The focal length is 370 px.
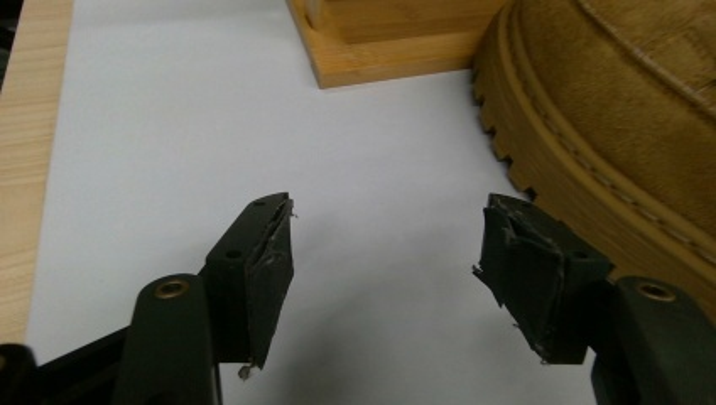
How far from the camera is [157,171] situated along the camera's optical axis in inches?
6.16

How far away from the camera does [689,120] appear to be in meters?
0.120

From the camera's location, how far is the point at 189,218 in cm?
14.6

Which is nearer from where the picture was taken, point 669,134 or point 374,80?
point 669,134

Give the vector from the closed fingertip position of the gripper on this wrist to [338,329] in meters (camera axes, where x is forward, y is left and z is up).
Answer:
(0.015, 0.016, -0.037)

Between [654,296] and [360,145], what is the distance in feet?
0.423

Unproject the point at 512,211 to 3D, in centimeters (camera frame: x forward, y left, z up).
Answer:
(9.2, -3.9, -0.2)

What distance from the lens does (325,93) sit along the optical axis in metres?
0.192

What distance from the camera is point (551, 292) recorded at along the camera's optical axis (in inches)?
2.96

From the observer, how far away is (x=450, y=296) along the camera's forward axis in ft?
0.455

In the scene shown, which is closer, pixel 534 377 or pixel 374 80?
pixel 534 377

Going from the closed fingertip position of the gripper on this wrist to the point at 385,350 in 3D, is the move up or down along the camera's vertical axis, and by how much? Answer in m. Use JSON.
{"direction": "down", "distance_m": 0.043}

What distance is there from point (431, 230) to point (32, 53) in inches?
8.99

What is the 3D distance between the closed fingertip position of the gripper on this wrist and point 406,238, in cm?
3.9

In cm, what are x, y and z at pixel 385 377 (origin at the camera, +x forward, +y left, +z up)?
(12.1, -0.9, -5.8)

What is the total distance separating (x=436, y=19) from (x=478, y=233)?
15.1 centimetres

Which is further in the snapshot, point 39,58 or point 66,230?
point 39,58

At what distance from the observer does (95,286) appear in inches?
5.06

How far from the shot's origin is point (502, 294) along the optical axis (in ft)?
0.307

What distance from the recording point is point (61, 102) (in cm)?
17.3

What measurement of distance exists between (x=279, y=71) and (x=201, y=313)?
0.165 metres

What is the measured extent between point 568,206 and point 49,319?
0.197 metres

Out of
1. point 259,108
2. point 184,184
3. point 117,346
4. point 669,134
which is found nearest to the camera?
point 117,346

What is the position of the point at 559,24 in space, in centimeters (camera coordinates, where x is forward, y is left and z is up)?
(14.7, -8.2, 7.2)

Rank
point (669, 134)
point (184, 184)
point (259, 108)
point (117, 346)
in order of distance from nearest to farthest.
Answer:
point (117, 346) < point (669, 134) < point (184, 184) < point (259, 108)

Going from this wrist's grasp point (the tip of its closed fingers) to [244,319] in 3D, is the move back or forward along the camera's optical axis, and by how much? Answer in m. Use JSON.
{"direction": "back", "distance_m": 0.044}

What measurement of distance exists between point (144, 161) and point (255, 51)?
0.089 meters
